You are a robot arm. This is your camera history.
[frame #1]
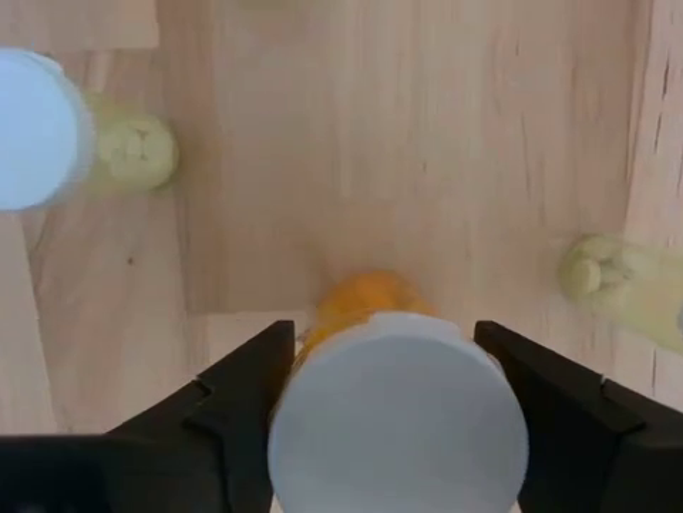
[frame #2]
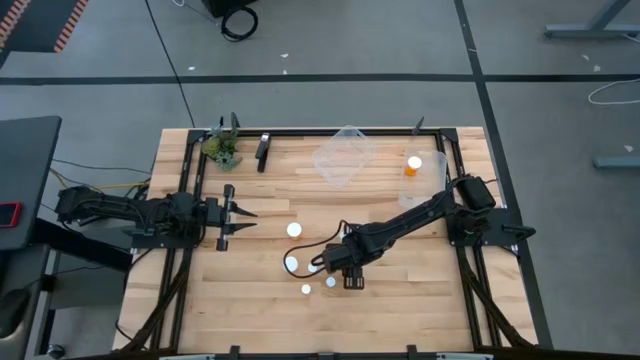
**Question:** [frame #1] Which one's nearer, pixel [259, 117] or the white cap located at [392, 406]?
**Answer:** the white cap located at [392, 406]

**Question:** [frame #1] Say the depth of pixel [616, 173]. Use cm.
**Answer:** 13.5cm

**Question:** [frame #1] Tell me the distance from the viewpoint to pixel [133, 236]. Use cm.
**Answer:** 13.6cm

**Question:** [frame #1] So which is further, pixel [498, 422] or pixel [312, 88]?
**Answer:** pixel [312, 88]

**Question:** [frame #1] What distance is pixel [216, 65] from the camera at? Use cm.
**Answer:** 13.0cm

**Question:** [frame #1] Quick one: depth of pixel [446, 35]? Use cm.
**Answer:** 13.2cm

